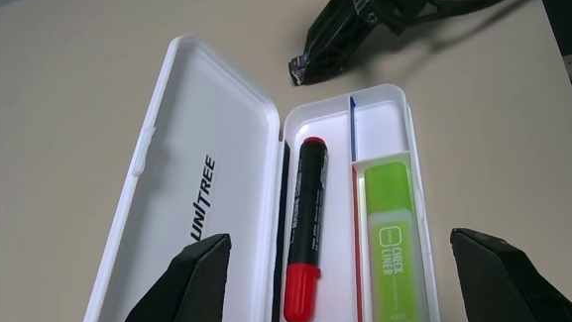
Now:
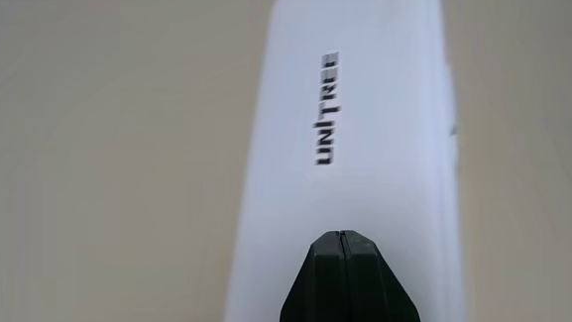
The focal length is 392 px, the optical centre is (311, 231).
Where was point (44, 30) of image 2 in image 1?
[103, 166]
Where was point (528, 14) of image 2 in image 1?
[459, 120]
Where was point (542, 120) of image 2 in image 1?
[473, 206]
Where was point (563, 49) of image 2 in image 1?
[486, 146]
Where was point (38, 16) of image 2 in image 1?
[98, 155]
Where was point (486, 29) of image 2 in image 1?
[428, 135]
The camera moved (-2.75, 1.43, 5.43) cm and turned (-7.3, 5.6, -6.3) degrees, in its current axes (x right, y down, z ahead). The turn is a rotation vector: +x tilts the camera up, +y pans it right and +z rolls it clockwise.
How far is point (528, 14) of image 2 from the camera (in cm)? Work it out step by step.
Match in image 1: (459, 120)
Lens distortion: small
Without the rotation = (459, 120) rotated by (7.3, -5.6, 6.3) degrees = (436, 84)
Parallax in x = 436 - 528 = -92 px
Pixels from centre = 436 - 311 = 125 px
Depth = (focal length * move right - pixels from centre * move ahead) / parallax = (392 * (-2.75) - 125 * 5.43) / (-92) = (-1078 - 678.75) / (-92) = -1756.75 / (-92) = 19.1 cm
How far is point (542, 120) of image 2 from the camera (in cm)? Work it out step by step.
Match in image 1: (473, 206)
Lens distortion: small
Without the rotation = (473, 206) rotated by (7.3, -5.6, 6.3) degrees = (436, 173)
Parallax in x = 436 - 542 = -106 px
Pixels from centre = 436 - 311 = 125 px
Depth = (focal length * move right - pixels from centre * move ahead) / parallax = (392 * (-2.75) - 125 * 5.43) / (-106) = (-1078 - 678.75) / (-106) = -1756.75 / (-106) = 16.6 cm
